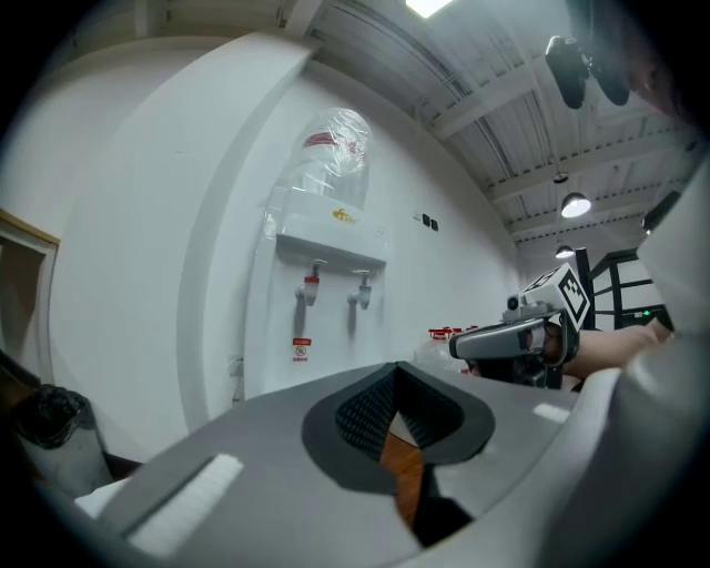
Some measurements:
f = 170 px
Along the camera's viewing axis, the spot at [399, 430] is 651 mm out.
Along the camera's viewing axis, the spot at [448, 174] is 1713 mm out.
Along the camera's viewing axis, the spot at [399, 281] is 1050 mm out.
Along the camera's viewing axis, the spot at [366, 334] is 377 mm out.
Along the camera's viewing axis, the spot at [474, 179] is 2271 mm out.
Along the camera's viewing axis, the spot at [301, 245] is 295 mm out.
